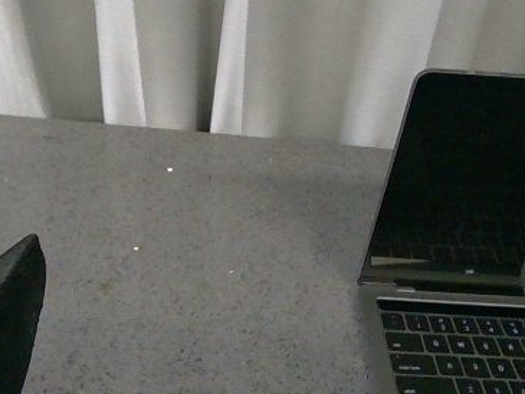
(1) From the tips of the fingers, how far is it to the laptop in centimetres? Return JSON.
Solution: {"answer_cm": 38.3}
